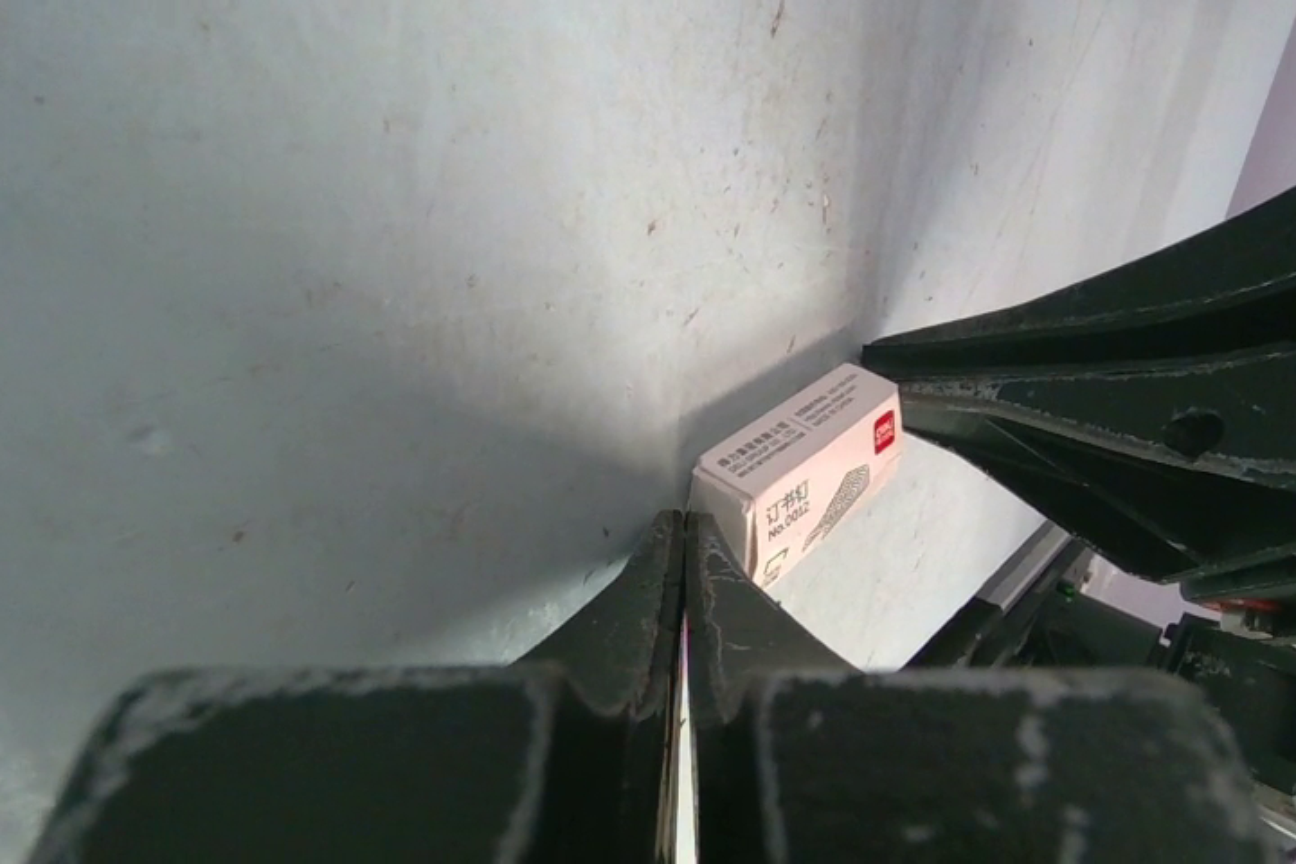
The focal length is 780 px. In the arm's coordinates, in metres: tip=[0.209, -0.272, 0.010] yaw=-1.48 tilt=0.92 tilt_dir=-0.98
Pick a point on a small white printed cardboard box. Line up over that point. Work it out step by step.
Small white printed cardboard box: at (807, 463)
Going straight down, the gripper lands at: (666, 518)
Gap right in the image ≈ 0.020 m
Gap up in the image ≈ 0.011 m
Image right, in the arm's axes = (cos(yaw), sin(yaw)) = (cos(-1.48), sin(-1.48)) = (0.091, -0.996)
Image up, in the arm's axes = (-sin(yaw), cos(yaw)) = (0.996, 0.091)
Move = gap right × image right + gap up × image up = 0.020 × (0.091, -0.996) + 0.011 × (0.996, 0.091) = (0.013, -0.019) m
Target = tip + move = (0.209, -0.272) + (0.013, -0.019) = (0.222, -0.291) m
Length of the move = √(0.013² + (-0.019)²) = 0.023 m
Lined up before the move (within 0.02 m)? 0.023 ≥ 0.02, so no
